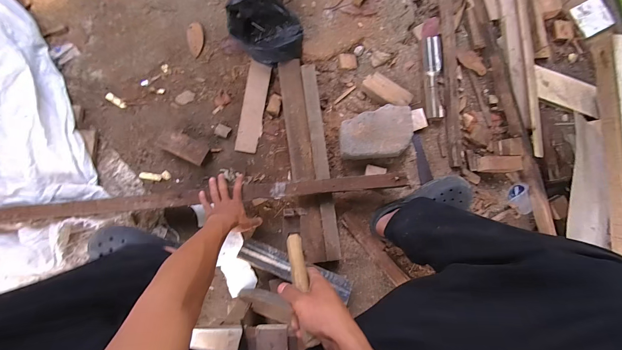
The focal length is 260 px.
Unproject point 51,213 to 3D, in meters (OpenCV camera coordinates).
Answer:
(-0.642, 0.095, 0.655)

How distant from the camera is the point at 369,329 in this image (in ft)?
1.333

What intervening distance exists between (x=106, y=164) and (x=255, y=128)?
412mm

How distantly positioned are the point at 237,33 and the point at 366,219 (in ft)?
2.070

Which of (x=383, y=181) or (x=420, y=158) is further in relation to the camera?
(x=420, y=158)

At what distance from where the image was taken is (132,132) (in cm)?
73.1

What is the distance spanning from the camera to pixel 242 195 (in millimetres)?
639

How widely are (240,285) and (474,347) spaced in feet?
1.821

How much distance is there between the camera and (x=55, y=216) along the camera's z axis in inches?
25.96

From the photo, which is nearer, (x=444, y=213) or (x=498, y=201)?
(x=444, y=213)

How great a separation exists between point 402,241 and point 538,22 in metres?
0.770

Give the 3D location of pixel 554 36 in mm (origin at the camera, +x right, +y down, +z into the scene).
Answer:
(742, -422, 807)

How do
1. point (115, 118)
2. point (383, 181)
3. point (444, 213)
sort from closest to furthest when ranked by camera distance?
1. point (444, 213)
2. point (383, 181)
3. point (115, 118)

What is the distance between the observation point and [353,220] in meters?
0.745

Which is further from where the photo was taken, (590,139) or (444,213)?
(590,139)

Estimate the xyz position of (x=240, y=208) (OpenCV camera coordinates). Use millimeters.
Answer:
(-161, 76, 605)

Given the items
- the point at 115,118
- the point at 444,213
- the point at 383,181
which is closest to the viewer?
the point at 444,213

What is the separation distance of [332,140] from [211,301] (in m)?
0.559

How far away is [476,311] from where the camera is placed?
34.4 centimetres

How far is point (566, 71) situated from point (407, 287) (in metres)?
0.920

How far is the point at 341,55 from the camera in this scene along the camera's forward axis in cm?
78.3

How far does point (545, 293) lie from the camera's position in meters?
0.288

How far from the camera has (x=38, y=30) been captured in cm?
72.9
